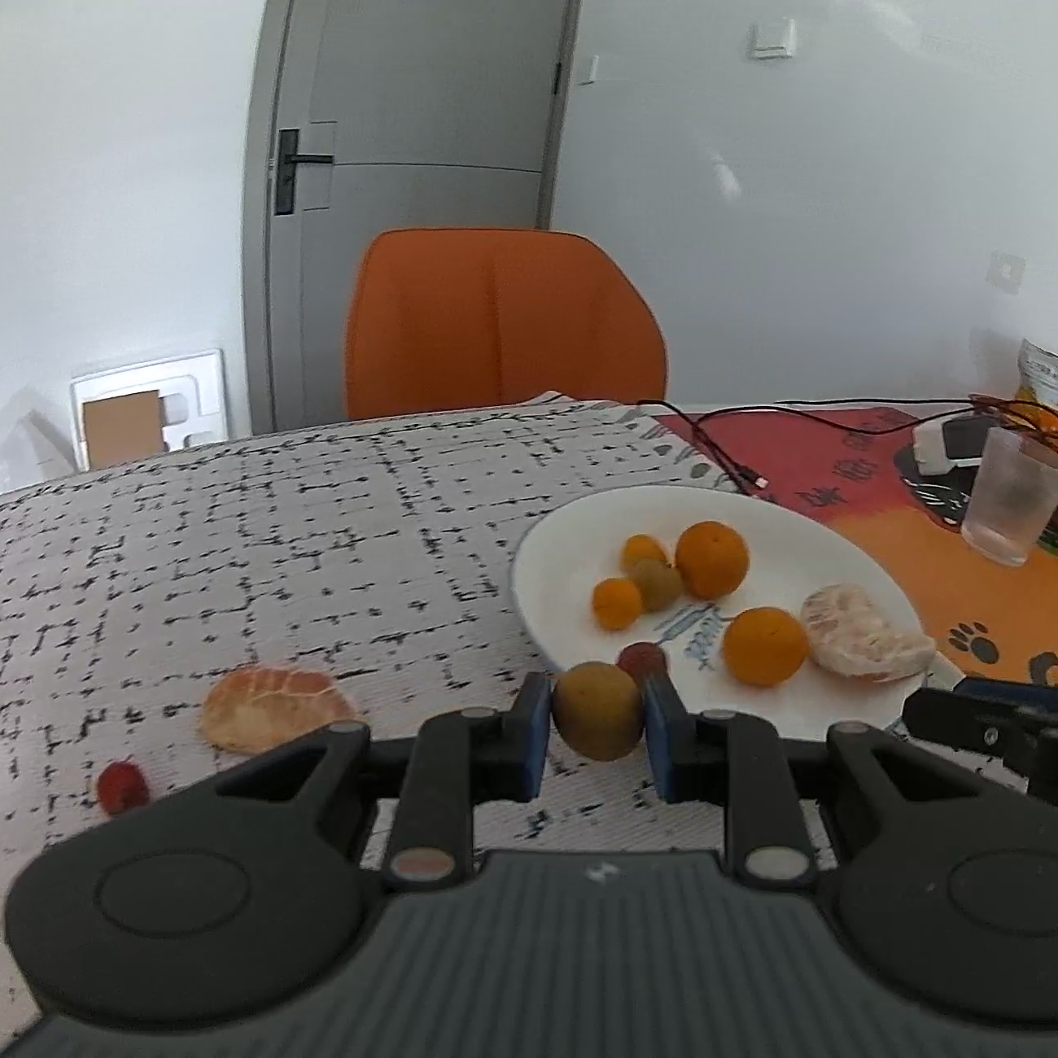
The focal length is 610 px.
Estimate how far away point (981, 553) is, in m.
0.453
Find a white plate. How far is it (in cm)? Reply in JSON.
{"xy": [568, 548], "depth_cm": 31.6}
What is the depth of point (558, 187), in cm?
155.4
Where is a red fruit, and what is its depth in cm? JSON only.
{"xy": [120, 788], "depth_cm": 15.6}
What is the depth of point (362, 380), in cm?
62.7
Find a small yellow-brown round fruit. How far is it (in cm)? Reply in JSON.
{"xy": [596, 696], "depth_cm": 13.2}
